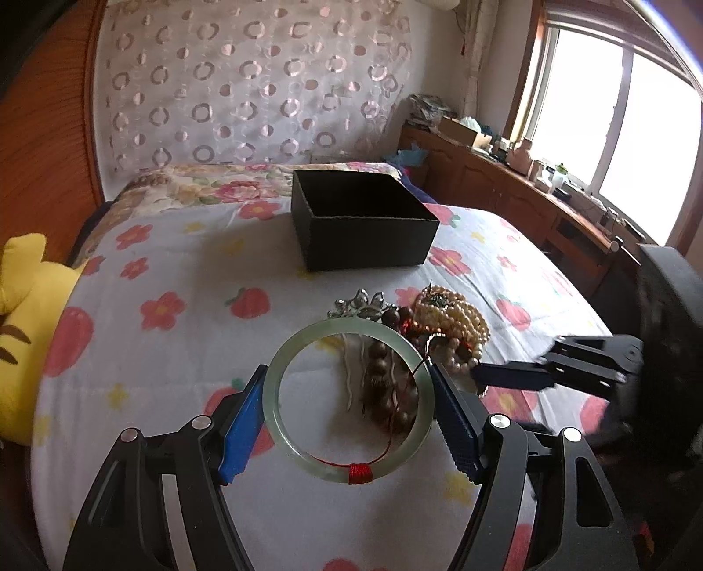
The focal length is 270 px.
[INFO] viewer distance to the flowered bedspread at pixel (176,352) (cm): 16.3
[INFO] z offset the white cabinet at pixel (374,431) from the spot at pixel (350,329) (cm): not in frame
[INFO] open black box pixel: (365,237)
